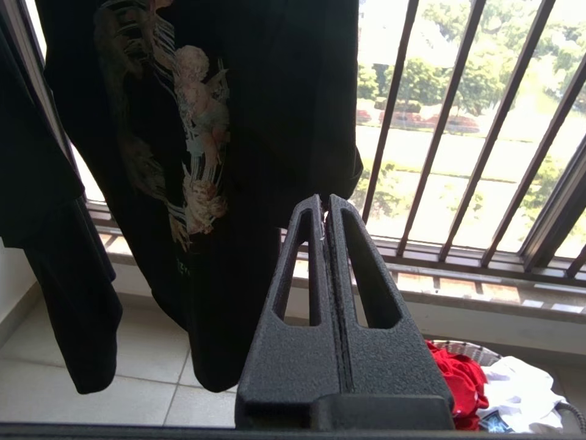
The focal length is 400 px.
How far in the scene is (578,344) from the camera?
1234 millimetres

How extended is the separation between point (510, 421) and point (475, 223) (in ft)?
1.783

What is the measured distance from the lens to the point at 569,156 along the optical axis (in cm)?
101.1

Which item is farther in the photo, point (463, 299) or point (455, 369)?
point (463, 299)

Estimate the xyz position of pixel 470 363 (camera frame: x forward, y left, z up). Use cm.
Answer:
(92.6, -41.6, -33.6)

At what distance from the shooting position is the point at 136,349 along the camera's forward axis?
128.6cm

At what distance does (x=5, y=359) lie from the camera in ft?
4.054

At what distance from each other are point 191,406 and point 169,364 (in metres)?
0.159

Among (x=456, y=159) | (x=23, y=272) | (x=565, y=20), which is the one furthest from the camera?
(x=23, y=272)

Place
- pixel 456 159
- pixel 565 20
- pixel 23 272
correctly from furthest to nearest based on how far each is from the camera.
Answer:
pixel 23 272 > pixel 456 159 > pixel 565 20

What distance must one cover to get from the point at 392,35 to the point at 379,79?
0.096 metres

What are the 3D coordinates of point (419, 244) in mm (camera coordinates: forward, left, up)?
(1233, -392, -74)

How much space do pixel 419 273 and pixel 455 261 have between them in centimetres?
11.2

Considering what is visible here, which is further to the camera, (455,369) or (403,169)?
(403,169)

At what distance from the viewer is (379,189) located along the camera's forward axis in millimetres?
1113

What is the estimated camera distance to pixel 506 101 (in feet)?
2.992

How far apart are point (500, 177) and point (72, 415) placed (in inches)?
54.35

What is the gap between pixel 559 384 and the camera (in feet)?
4.140

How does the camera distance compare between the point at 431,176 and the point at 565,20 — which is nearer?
the point at 565,20

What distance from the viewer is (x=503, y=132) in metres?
0.969

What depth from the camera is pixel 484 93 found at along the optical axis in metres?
0.910

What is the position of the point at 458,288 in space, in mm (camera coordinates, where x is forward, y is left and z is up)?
(1189, -496, -204)

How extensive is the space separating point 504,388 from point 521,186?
1.659 feet
